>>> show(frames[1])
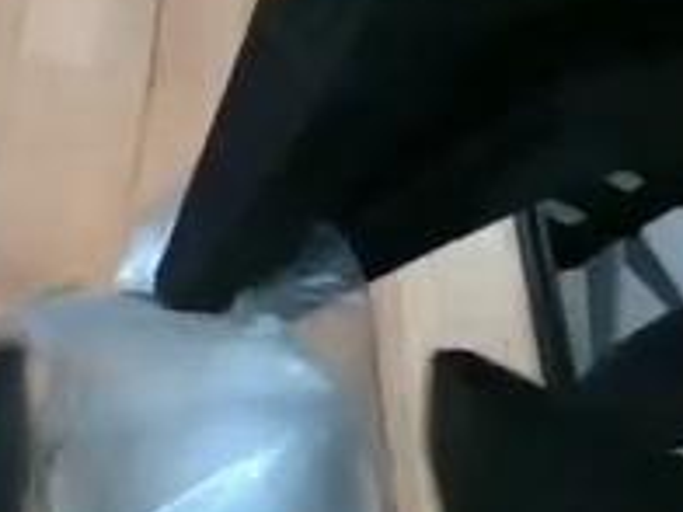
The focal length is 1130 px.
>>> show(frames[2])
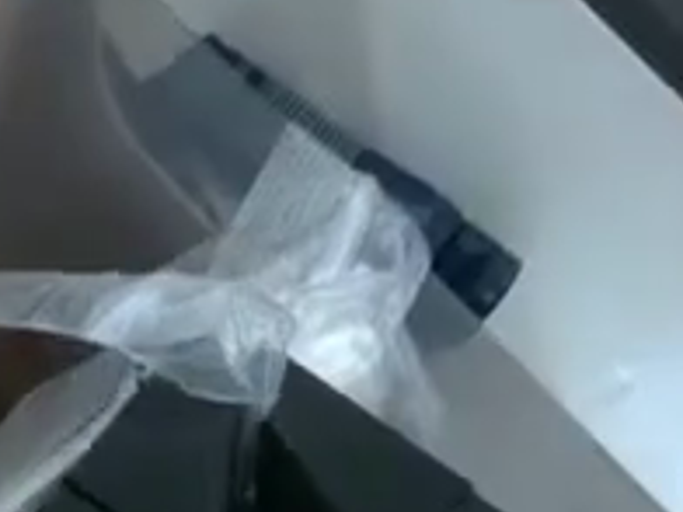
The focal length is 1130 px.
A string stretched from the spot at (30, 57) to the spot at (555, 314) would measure 186 millimetres.
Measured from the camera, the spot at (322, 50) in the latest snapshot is 311 millimetres away.
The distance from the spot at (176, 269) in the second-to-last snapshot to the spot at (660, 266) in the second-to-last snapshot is 2055 millimetres.
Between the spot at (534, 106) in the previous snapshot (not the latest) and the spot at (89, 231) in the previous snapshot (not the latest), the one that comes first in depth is the spot at (534, 106) in the previous snapshot (not the latest).
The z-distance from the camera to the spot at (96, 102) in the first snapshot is 376 millimetres.
